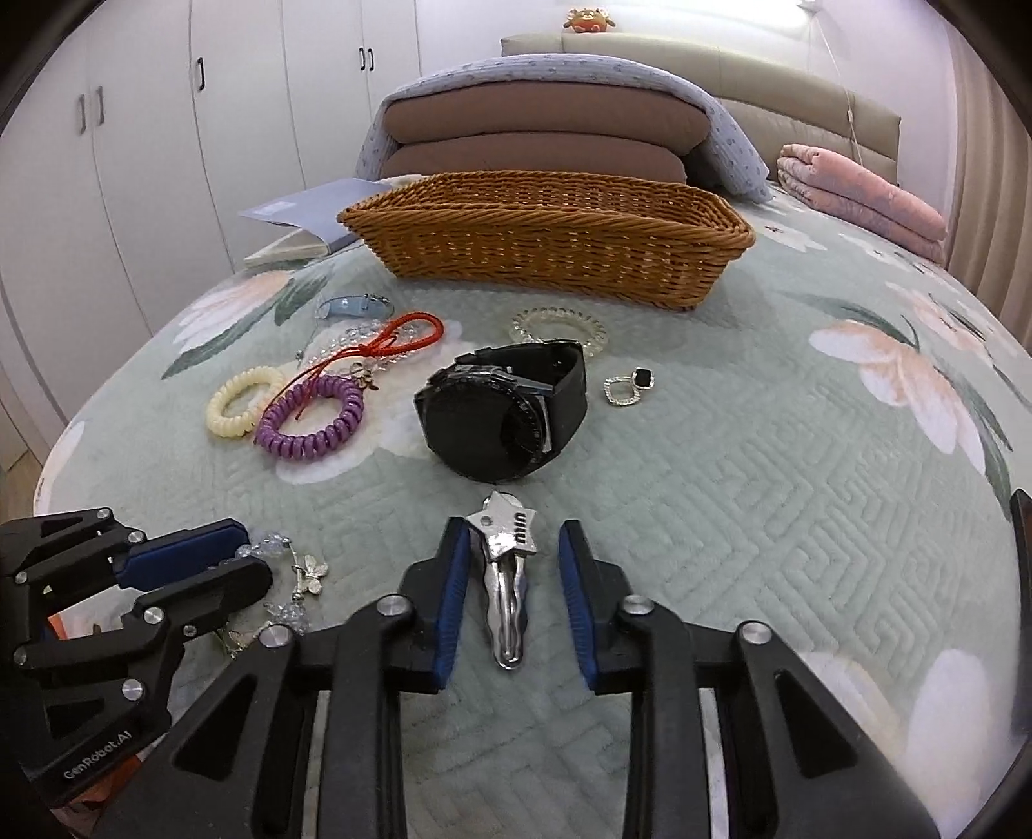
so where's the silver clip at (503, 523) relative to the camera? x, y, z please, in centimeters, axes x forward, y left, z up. (12.1, 0.3, -2.9)
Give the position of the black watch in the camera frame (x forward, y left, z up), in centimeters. (13.0, 0.5, 0.6)
